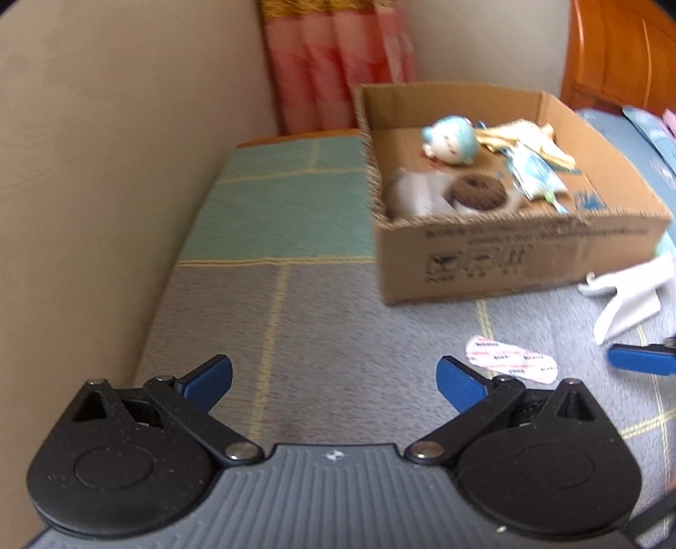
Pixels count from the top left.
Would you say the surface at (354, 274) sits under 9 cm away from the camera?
no
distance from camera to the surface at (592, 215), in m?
roughly 0.138 m
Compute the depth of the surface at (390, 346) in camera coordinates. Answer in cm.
roughly 19.4 cm
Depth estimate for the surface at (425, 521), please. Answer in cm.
roughly 4.0 cm
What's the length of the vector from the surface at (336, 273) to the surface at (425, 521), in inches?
roughly 7.9 in
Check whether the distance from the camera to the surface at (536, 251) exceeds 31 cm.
no
